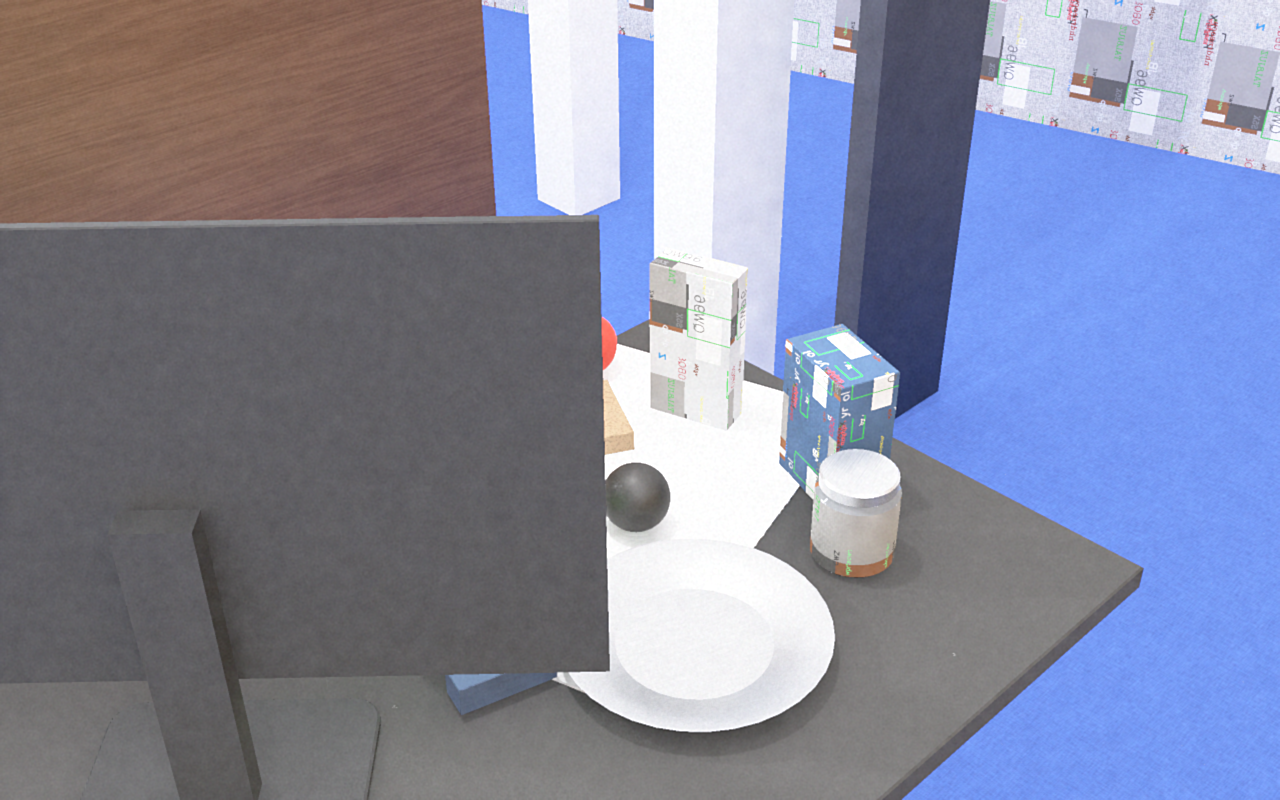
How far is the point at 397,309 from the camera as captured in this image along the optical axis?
0.88 meters

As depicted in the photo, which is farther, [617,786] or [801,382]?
[801,382]

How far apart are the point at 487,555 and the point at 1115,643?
1.62 metres

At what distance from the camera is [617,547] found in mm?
1356

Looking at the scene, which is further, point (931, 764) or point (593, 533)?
point (931, 764)

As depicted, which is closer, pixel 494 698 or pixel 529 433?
pixel 529 433

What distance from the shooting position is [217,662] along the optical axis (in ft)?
3.30

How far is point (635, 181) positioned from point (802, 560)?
2.53 metres

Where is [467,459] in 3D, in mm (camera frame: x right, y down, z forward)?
(-113, 39, 945)

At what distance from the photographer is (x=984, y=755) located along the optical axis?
213.4 cm

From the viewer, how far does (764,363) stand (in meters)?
2.77

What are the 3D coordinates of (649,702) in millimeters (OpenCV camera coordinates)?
(8, 248, 1177)

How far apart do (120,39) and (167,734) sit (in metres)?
0.75

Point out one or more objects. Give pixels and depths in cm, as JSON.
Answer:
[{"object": "jar", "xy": [855, 513], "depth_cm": 127.5}, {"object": "box", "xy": [833, 401], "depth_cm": 132.6}]

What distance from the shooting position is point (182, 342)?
0.89 m

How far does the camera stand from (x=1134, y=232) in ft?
11.52

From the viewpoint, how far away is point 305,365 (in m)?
0.90

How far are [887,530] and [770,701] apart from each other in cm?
21.3
